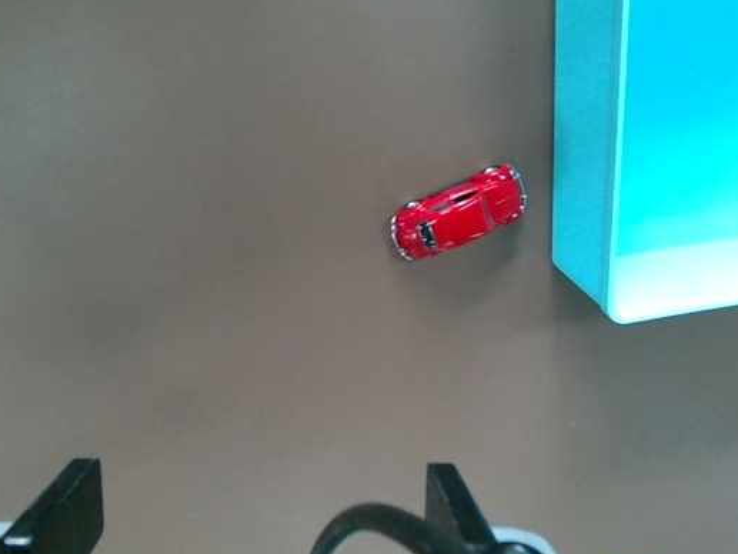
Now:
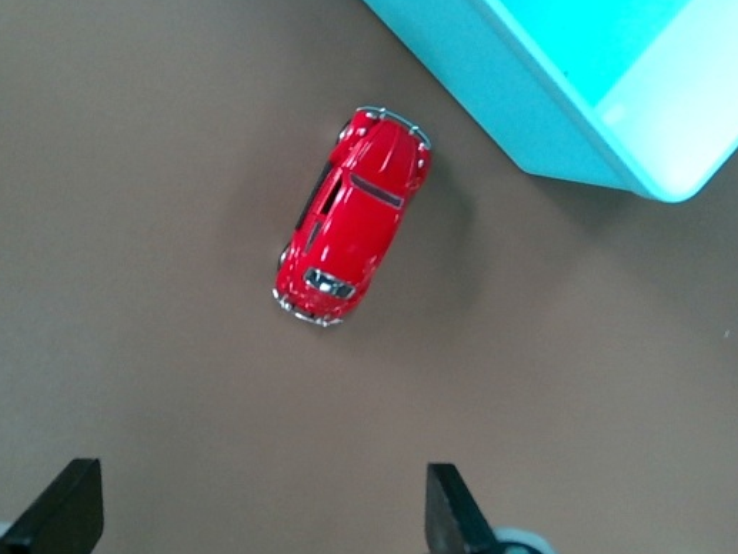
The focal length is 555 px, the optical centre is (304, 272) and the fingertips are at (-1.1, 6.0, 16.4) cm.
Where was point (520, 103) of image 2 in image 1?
[587, 225]
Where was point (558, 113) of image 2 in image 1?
[599, 244]
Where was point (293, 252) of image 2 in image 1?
[420, 207]
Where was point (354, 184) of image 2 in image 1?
[480, 200]
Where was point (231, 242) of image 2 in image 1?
[390, 177]
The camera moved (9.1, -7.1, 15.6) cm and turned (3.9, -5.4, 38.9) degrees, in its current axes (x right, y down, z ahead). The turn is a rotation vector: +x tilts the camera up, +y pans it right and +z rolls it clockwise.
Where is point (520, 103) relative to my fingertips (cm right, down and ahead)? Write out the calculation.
Same point in image 1: (587, 225)
Lens distortion: small
With the camera's turn undone = (587, 225) rotated by (-3.9, 5.4, -38.9) degrees = (563, 69)
Disparity in x = 563 − 520 = 43 px
Pixels from centre = 563 − 304 = 259 px
Depth = (focal length × move right − pixels from centre × move ahead) / disparity = (555 × 9.1 − 259 × 15.6) / 43 = (5050.5 − 4040.4) / 43 = 1010.1 / 43 = 23.5 cm
Right of the camera = (x − centre x) × depth / focal length = (520 − 304) × 23.5 / 555 = 9.1 cm
Down from the camera = (y − centre y) × depth / focal length = (103 − 272) × 23.5 / 555 = -7.2 cm
From the fingertips = (right, down, depth) − fingertips = (9.1, -7.2, 23.5) − (-1.1, 6.0, 16.4) = (10.2, -13.2, 7.1) cm
Between the fingers? no
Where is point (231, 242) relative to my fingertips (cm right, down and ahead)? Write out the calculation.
Same point in image 1: (390, 177)
Lens distortion: small
With the camera's turn undone = (390, 177) rotated by (-3.9, 5.4, -38.9) degrees = (372, 162)
Disparity in x = 372 − 231 = 141 px
Pixels from centre = 372 − 304 = 68 px
Depth = (focal length × move right − pixels from centre × move ahead) / disparity = (555 × 9.1 − 68 × 15.6) / 141 = (5050.5 − 1060.8) / 141 = 3989.7 / 141 = 28.3 cm
Right of the camera = (x − centre x) × depth / focal length = (231 − 304) × 28.3 / 555 = -3.7 cm
Down from the camera = (y − centre y) × depth / focal length = (242 − 272) × 28.3 / 555 = -1.5 cm
From the fingertips = (right, down, depth) − fingertips = (-3.7, -1.5, 28.3) − (-1.1, 6.0, 16.4) = (-2.6, -7.5, 11.9) cm
Between the fingers? no
